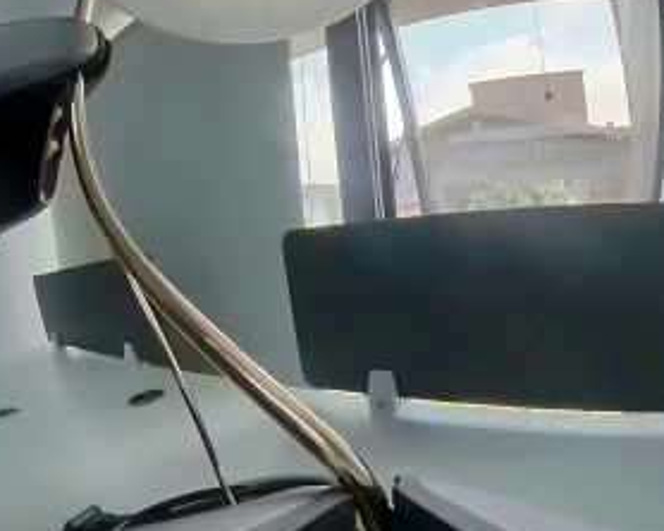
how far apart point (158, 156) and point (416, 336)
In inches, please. 32.1in
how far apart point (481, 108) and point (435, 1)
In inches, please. 11.2in
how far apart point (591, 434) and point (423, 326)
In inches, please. 9.1in
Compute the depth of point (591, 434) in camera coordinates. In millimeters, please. 307mm
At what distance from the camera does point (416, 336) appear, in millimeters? 418mm
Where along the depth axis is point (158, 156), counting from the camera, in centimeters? 90.0cm
